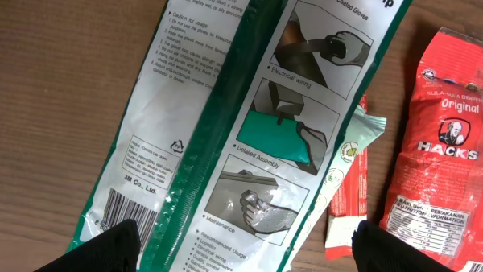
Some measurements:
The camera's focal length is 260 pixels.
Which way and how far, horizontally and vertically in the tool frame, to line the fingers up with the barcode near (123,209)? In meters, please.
left 0.076 and down 0.039
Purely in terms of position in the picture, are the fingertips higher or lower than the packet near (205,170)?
lower
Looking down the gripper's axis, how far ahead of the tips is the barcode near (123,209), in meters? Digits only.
0.059
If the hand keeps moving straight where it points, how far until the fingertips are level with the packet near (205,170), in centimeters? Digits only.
6.1
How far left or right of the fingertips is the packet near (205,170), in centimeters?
left 2.2
